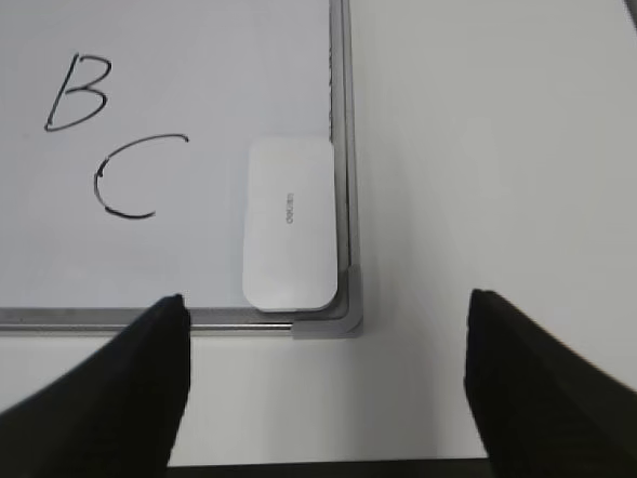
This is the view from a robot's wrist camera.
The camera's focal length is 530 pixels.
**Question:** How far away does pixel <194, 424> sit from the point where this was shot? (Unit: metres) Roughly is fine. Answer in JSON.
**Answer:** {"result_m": 0.34}

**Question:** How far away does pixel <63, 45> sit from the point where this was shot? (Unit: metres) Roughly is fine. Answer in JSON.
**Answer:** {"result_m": 0.46}

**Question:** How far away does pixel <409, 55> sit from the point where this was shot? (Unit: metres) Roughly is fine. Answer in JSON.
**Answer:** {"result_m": 0.46}

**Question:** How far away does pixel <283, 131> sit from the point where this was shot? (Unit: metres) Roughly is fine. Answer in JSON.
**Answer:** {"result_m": 0.42}

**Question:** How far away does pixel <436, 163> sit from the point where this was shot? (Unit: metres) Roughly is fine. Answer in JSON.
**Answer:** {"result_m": 0.41}

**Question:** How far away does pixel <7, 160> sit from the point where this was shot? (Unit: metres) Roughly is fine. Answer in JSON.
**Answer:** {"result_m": 0.41}

